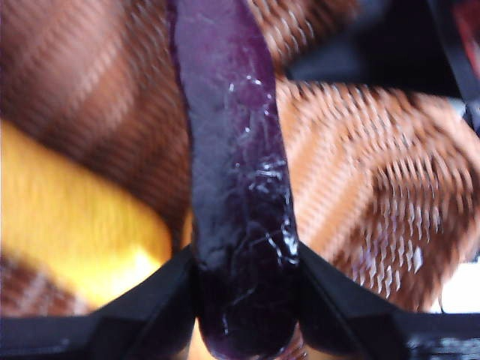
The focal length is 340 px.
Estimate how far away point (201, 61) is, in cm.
10.7
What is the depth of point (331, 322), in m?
0.076
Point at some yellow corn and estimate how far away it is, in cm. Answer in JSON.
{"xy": [68, 217], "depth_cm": 17.2}
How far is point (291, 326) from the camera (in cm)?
10.1
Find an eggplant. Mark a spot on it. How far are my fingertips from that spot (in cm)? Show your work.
Where the fingertips would meet: at (245, 249), depth ≈ 13.3 cm
Eggplant: at (236, 188), depth ≈ 9.9 cm
Forward = object depth − fingertip depth = 9.9 − 13.3 = -3.4 cm
Right of the fingertips ≈ -0.3 cm
Down from the fingertips ≈ -2.5 cm
Total distance = √(forward² + right² + down²) = √((-3.4)² + (-0.3)² + (-2.5)²) = 4.2 cm
